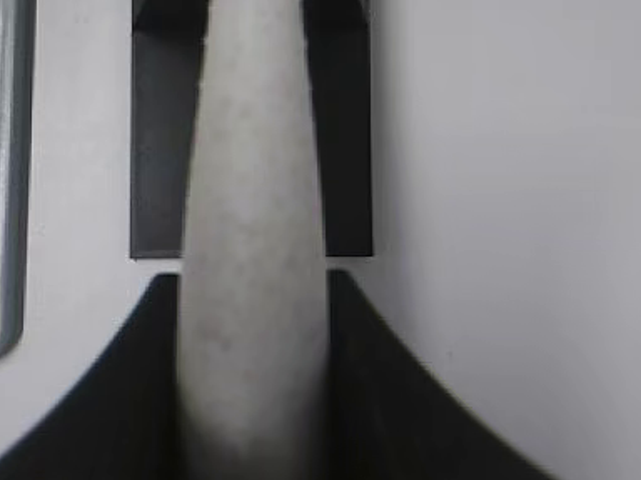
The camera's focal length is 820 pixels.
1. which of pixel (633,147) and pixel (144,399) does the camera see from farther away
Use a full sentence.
Measured from the camera, the farther of pixel (633,147) and pixel (144,399) is pixel (633,147).
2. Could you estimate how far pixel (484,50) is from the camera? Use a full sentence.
Pixel (484,50) has a depth from the camera of 27.6 cm.
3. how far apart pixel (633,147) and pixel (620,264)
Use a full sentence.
The 3D distance between pixel (633,147) and pixel (620,264) comes to 3.9 cm.
